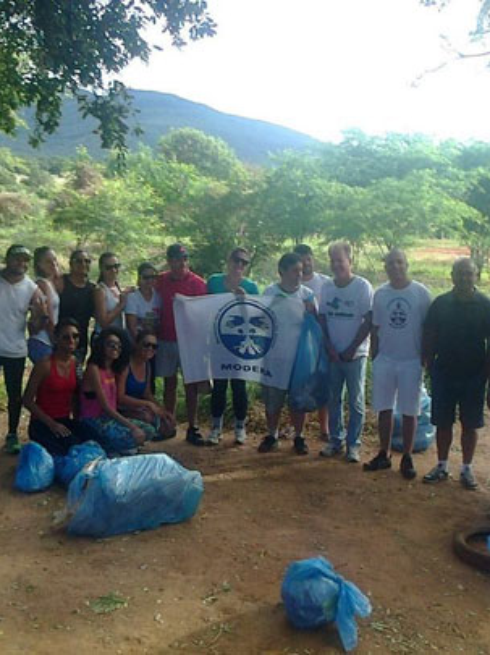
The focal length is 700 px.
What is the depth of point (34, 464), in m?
5.129
